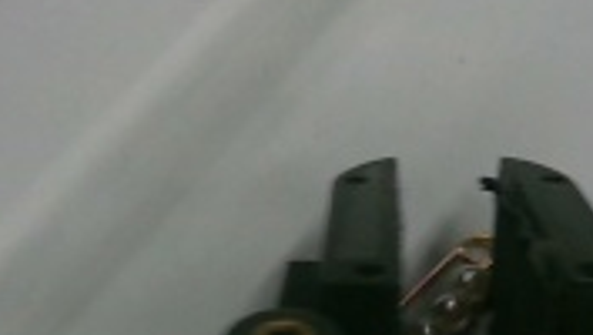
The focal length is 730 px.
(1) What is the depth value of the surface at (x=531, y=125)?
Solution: approximately 12.3 centimeters
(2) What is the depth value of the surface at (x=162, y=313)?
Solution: approximately 11.7 centimeters
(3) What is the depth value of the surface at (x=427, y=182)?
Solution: approximately 12.0 centimeters
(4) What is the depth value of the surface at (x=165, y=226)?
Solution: approximately 12.4 centimeters
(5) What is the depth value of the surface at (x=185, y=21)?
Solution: approximately 14.4 centimeters
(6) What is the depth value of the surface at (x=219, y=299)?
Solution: approximately 11.6 centimeters
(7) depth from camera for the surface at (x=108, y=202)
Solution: approximately 12.8 centimeters
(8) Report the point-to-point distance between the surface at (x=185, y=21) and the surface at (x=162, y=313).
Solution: approximately 5.8 centimeters
